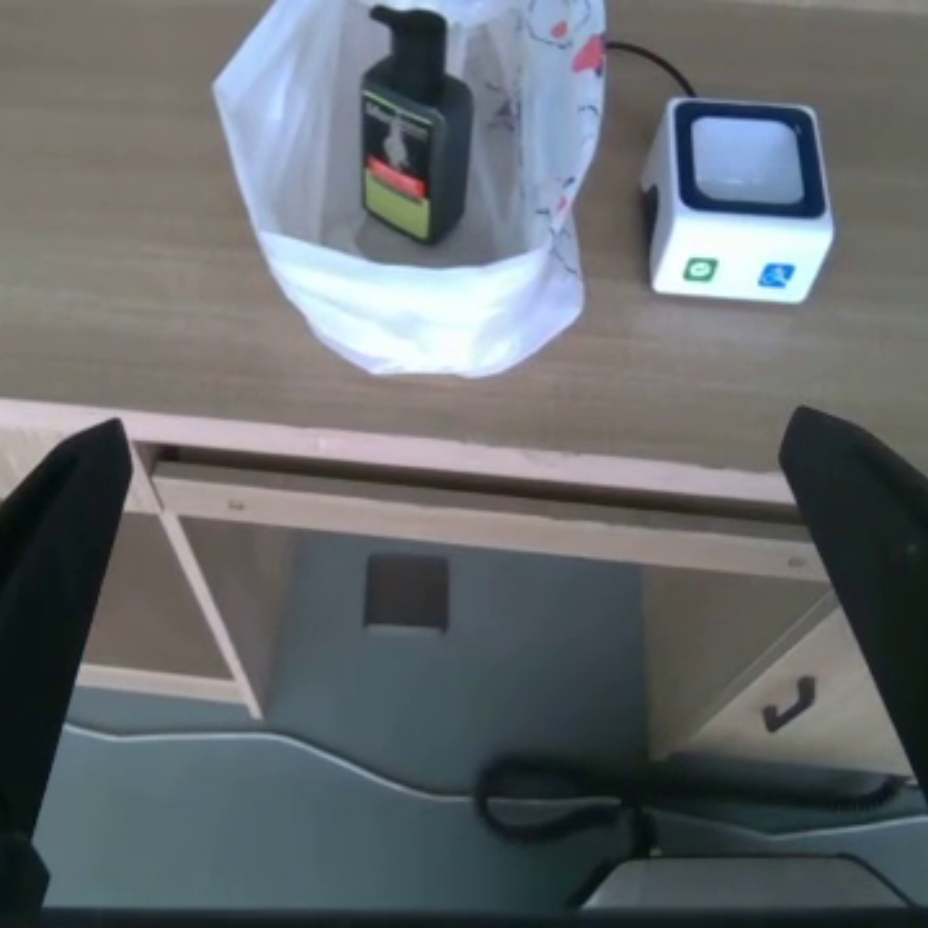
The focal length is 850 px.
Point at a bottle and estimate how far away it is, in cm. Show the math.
Location: (416, 101)
Edges: (364, 125), (470, 125)
Size in the image = 470 - 364 = 106 px
Real size ≈ 6.0 cm
Distance from the camera = focal length * real size / size in the image = 850 * 6.0 / 106 = 48.1 cm
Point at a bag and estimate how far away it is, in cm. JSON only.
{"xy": [452, 308], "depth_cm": 40.1}
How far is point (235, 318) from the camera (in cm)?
48.8
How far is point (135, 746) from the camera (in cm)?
103.8
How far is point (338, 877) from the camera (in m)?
0.960
